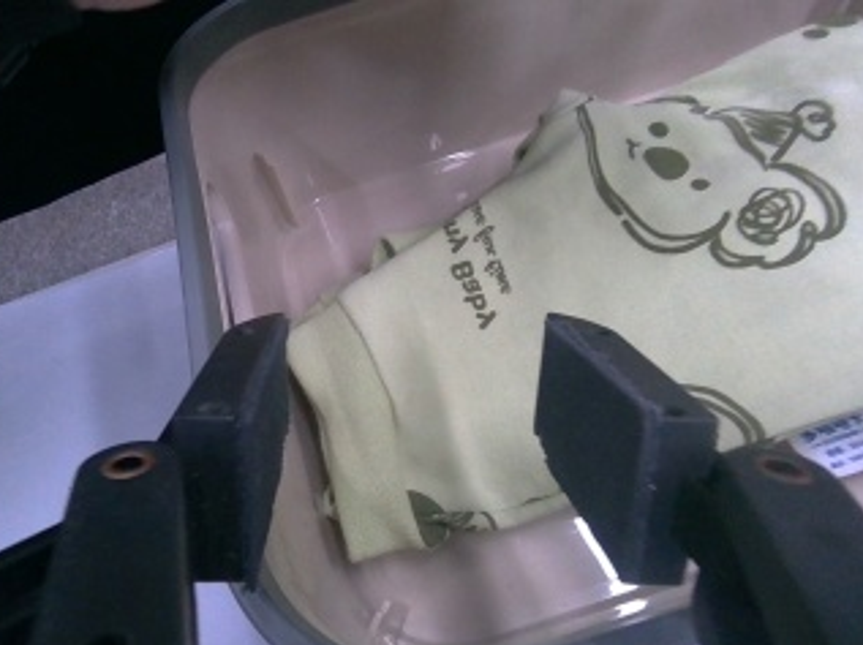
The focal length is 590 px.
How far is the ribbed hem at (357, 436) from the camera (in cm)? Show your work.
Real size ≈ 6.7 cm
Endpoints: (319, 313), (391, 547)
Size in pixels = √((391 − 319)² + (547 − 313)²) = 245 px
Depth = focal length × real size ÷ size in pixels = 590 × 6.7 ÷ 245 = 16.1 cm
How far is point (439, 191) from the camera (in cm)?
24.1
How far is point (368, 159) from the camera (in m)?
0.24
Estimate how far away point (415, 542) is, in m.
0.15
